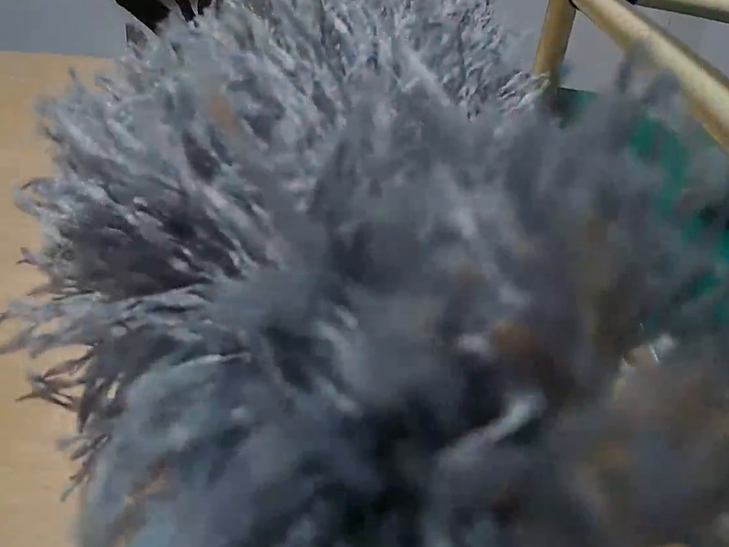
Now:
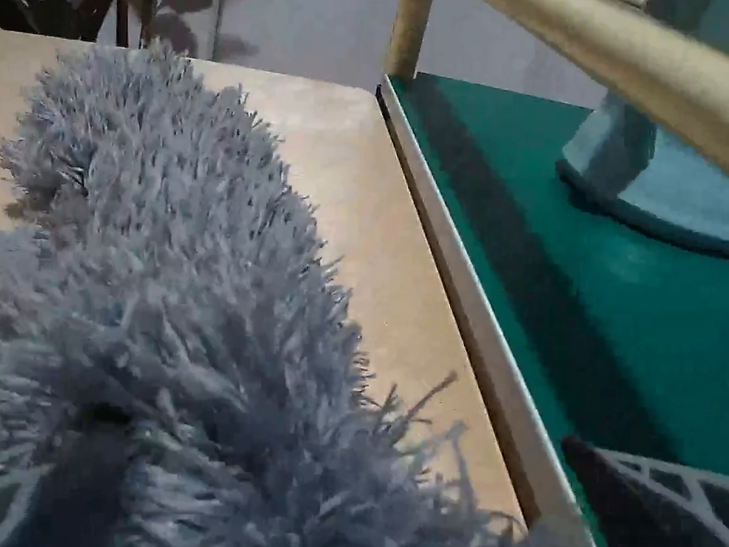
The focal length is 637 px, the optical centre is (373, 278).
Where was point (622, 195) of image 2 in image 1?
out of view
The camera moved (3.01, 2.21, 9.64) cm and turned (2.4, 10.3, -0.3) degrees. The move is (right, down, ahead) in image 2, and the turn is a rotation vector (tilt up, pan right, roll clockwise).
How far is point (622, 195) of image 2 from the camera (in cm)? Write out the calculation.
Same point in image 1: out of view, so can't triangulate
Estimated depth ≈ 36.9 cm
